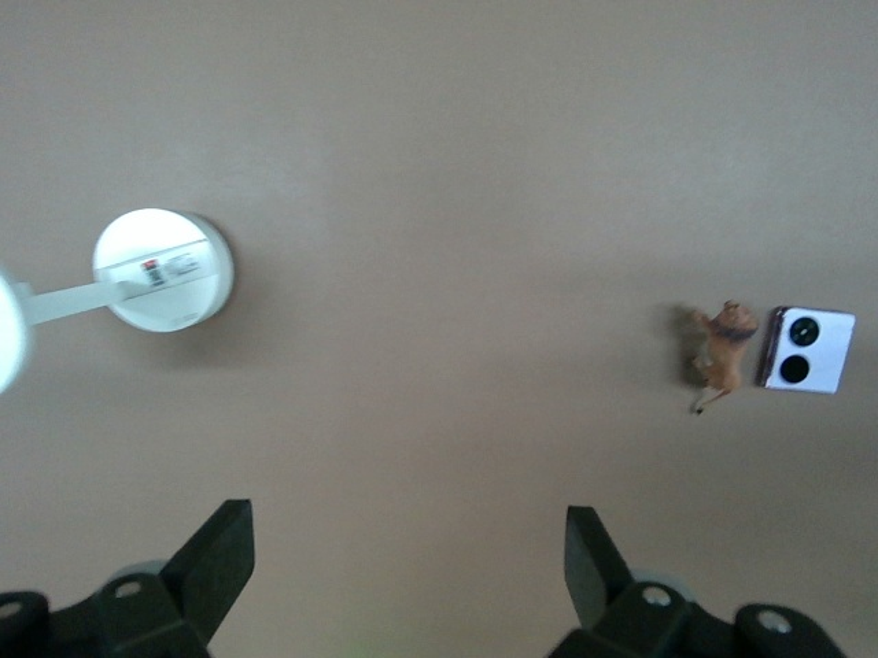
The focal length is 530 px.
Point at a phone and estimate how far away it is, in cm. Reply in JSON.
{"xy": [810, 339], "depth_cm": 54.1}
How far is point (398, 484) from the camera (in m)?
0.579
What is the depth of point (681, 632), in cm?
9.6
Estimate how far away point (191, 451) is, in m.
0.571
